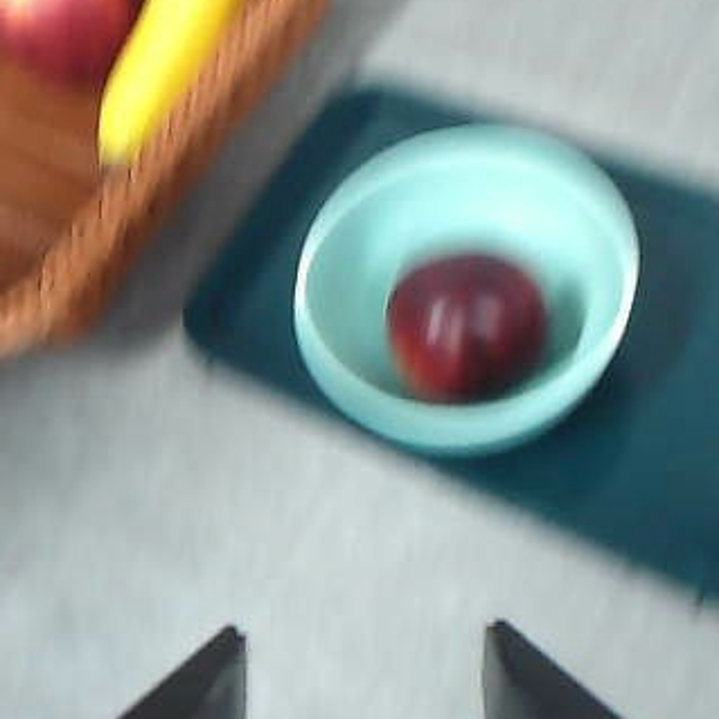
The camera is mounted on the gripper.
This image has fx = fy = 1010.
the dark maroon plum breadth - 56 mm
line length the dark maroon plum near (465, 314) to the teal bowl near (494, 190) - 67 mm
